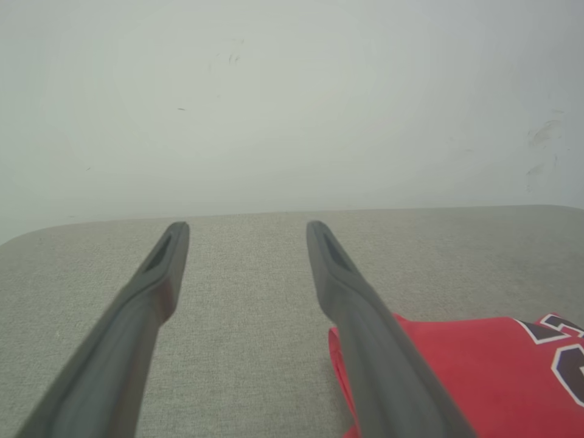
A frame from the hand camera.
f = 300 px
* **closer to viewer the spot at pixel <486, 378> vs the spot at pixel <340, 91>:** the spot at pixel <486, 378>
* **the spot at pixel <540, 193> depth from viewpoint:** 84cm
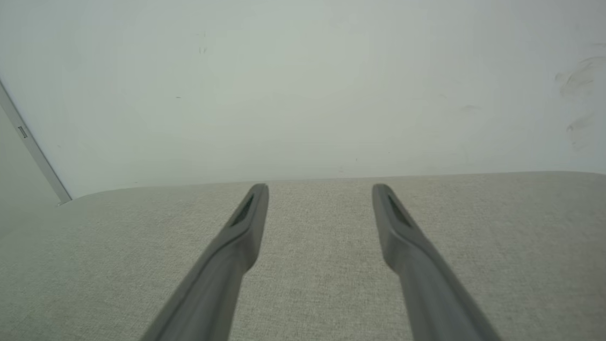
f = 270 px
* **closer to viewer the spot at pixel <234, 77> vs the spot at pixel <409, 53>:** the spot at pixel <409, 53>
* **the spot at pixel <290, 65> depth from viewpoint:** 56cm
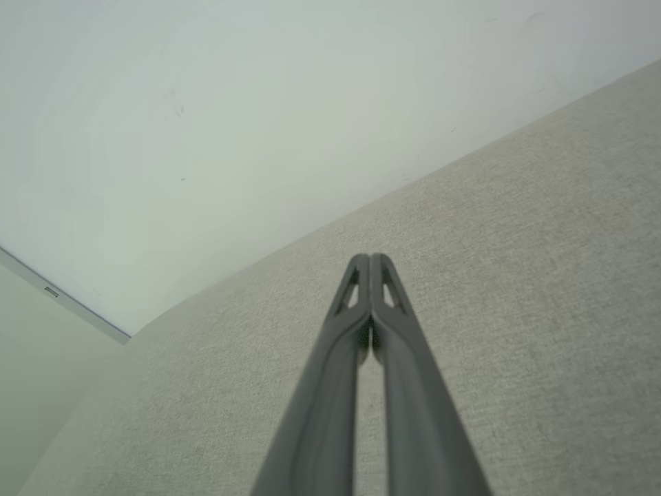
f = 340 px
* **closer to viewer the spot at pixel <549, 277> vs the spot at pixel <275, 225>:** the spot at pixel <549, 277>
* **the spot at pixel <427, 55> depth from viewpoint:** 48cm
